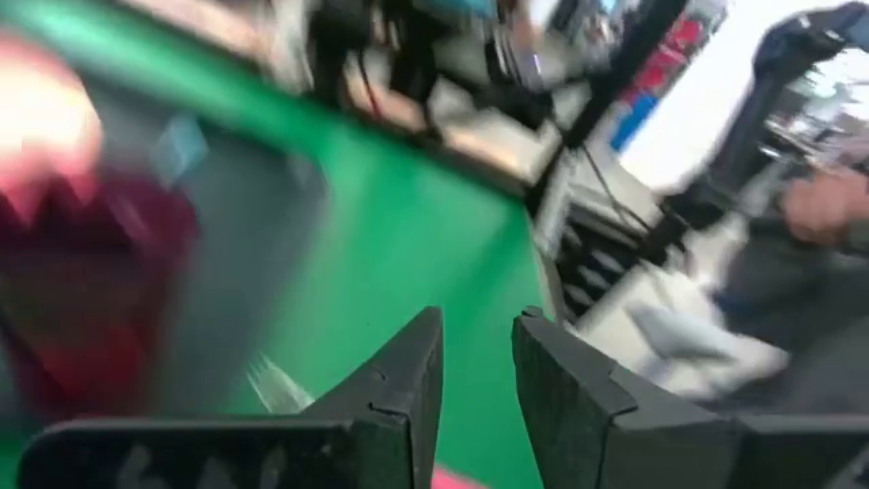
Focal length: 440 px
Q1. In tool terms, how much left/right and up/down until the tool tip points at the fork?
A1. 114 mm to the left, 133 mm down

